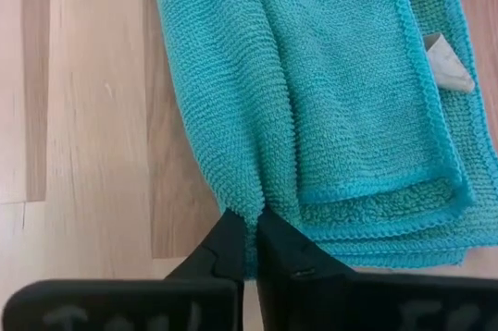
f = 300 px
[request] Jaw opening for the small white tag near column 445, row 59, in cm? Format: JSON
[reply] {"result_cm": 1.1}
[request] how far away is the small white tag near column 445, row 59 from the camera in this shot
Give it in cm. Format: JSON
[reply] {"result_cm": 11.1}
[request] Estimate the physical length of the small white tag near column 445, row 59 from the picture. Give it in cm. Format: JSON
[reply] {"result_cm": 2.4}
